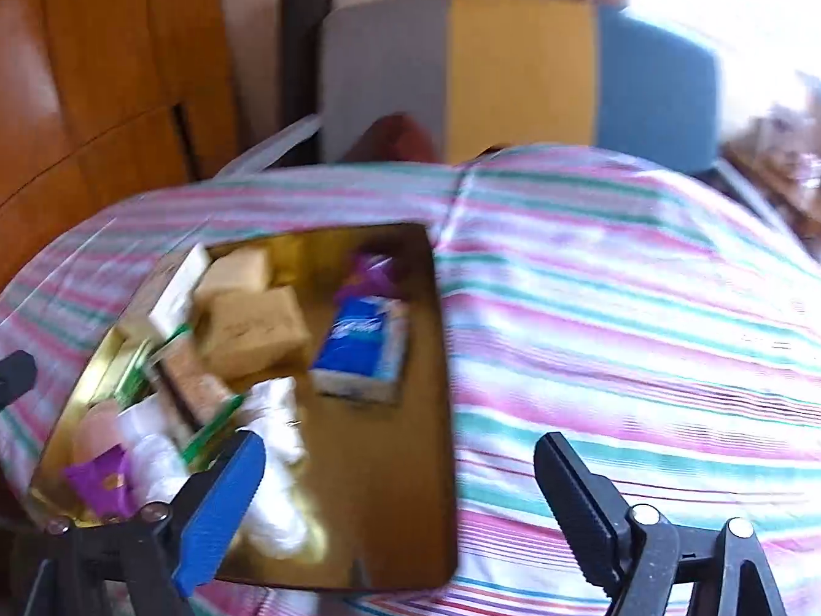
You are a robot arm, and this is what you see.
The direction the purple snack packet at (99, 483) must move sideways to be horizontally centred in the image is right.
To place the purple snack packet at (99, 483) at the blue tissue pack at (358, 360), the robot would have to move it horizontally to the right in the image.
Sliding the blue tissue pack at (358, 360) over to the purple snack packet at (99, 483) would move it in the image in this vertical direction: down.
